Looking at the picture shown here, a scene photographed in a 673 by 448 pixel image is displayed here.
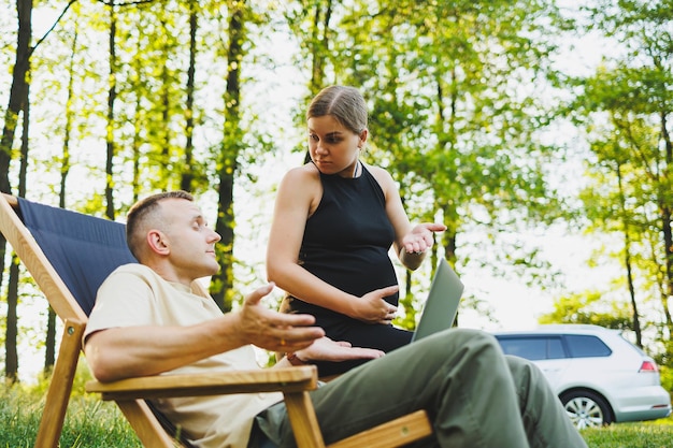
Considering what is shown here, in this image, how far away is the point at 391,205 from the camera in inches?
134

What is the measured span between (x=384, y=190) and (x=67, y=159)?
1373cm

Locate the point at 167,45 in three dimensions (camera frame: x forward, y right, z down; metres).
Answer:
(14.92, -3.04, -3.20)

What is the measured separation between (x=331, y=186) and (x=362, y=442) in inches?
48.9

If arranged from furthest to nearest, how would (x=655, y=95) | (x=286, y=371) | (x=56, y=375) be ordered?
(x=655, y=95) → (x=56, y=375) → (x=286, y=371)

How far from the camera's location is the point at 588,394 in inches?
498

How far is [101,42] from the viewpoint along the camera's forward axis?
15.8 metres

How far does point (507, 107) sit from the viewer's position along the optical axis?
1723cm

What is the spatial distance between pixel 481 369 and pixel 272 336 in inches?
20.5

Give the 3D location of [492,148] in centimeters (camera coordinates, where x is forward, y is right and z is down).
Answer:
(1633, 307, -148)

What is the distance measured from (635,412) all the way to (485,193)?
17.9ft

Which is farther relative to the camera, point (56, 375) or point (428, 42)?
point (428, 42)

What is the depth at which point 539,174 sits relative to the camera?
16688mm

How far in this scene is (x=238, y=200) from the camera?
1639cm

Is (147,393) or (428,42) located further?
(428,42)

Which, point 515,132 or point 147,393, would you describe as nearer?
point 147,393

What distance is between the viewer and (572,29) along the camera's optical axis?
18.9 m

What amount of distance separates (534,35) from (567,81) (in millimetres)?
1410

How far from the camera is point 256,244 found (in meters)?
16.5

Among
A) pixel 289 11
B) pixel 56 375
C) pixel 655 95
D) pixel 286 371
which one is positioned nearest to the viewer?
pixel 286 371

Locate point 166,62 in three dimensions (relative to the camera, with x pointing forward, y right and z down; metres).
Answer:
(15.16, -3.11, -2.94)

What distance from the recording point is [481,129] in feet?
58.0

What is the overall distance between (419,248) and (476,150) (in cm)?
1354
